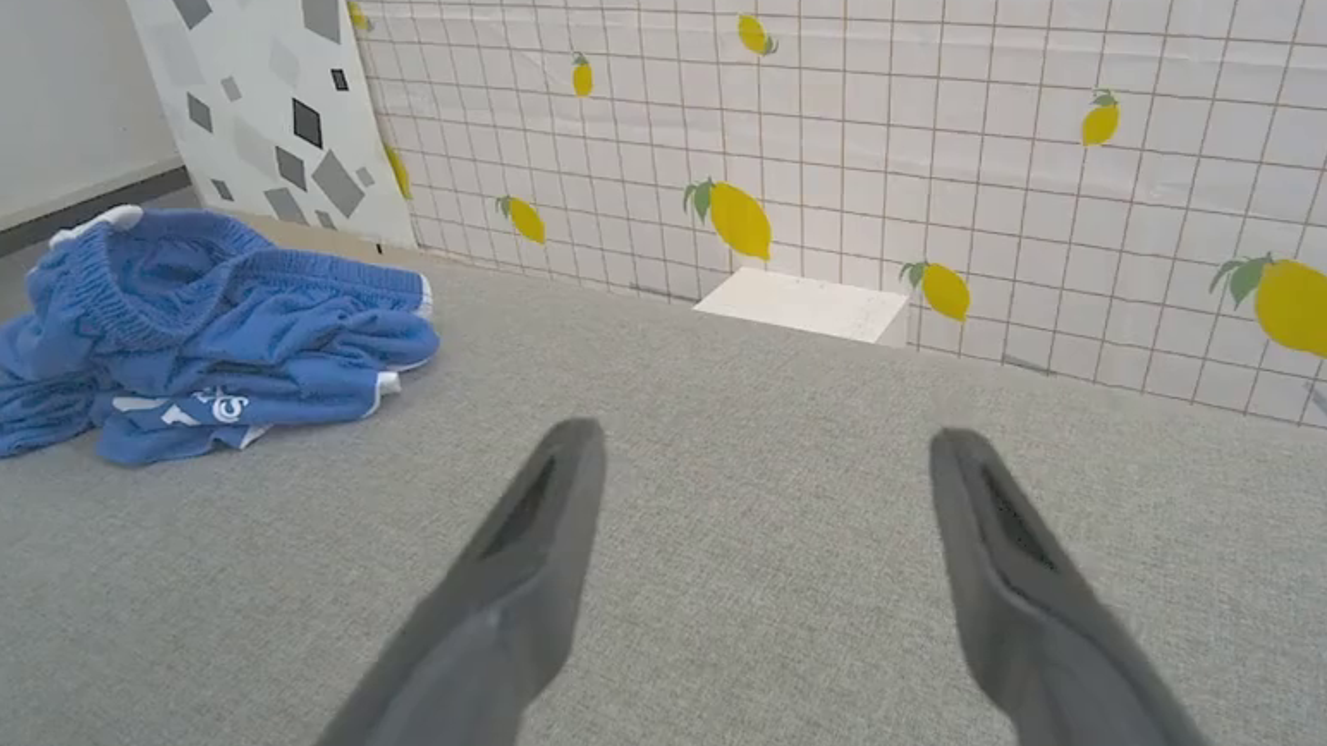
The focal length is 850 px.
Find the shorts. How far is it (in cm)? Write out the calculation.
Pixel: (188, 346)
Endpoints: (194, 210), (194, 458)
Size in the image = 458 - 210 = 248 px
Real size: about 11.4 cm
Distance from the camera = focal length * real size / size in the image = 850 * 11.4 / 248 = 39.1 cm
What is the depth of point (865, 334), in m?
0.90
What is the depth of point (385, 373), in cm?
39.3
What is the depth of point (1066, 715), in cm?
7.0
